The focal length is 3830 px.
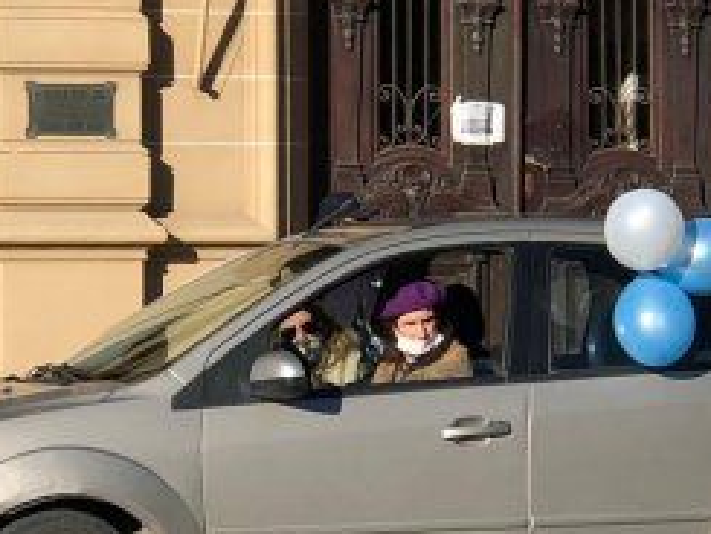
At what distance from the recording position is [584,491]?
12.9 meters

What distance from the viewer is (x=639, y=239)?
509 inches

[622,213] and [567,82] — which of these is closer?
[622,213]

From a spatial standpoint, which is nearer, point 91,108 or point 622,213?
point 622,213

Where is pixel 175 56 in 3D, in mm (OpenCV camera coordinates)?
(-996, -1164, 21207)

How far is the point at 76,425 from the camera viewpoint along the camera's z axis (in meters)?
12.5

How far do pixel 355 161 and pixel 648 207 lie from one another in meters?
8.88

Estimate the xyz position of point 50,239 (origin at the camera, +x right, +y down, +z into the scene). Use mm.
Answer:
(-1650, -149, 20719)

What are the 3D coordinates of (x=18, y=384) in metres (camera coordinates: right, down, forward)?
(-1.17, 0.41, 13.30)

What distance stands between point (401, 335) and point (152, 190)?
800 centimetres

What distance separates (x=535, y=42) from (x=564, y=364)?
9.16 m

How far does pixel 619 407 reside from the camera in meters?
12.9

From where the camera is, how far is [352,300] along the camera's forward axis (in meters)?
13.2

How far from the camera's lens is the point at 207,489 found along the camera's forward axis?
12.6 m

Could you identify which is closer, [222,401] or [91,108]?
[222,401]

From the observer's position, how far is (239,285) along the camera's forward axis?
532 inches

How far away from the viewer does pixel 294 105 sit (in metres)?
21.5

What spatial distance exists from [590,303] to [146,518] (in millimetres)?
1789

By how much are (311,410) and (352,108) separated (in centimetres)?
923

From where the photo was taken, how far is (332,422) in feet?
41.6

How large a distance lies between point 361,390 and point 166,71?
8580 millimetres
